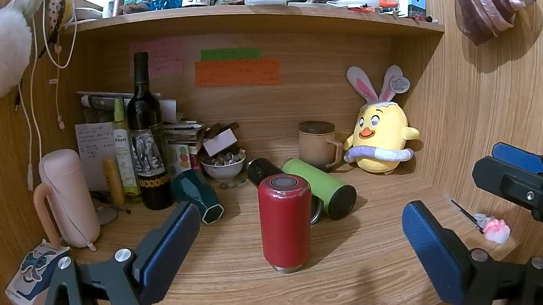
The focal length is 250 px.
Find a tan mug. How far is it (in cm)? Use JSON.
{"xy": [320, 150], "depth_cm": 56.0}
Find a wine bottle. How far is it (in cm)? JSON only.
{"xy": [143, 108], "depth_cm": 35.5}
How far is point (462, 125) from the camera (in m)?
0.414
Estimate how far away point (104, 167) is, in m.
0.366
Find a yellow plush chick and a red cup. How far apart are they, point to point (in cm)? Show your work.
Yellow plush chick: at (382, 130), depth: about 53.8 cm
Red cup: at (285, 196), depth: about 24.6 cm
Offset in the image plane: about 21.6 cm
Depth offset = 53.8 - 24.6 = 29.2 cm
Total distance = sqrt(offset in the image plane^2 + depth offset^2) = sqrt(21.6^2 + 29.2^2) = 36.3 cm
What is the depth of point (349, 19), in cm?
38.9
